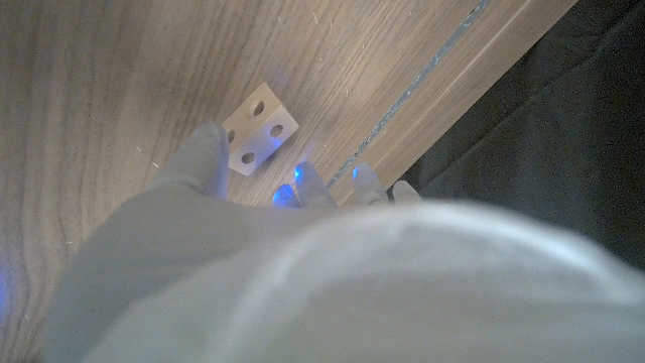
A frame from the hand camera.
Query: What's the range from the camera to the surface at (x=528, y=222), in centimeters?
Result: Approx. 42.8 centimeters.
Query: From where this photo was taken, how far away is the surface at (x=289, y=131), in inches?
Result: Approx. 7.1 inches.
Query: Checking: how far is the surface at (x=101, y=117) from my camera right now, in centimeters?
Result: Approx. 13.0 centimeters.
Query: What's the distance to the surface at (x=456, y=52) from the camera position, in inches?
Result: Approx. 11.3 inches.
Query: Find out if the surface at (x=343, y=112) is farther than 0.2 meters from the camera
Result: Yes.
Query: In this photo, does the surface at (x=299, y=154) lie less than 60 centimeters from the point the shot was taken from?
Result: Yes.
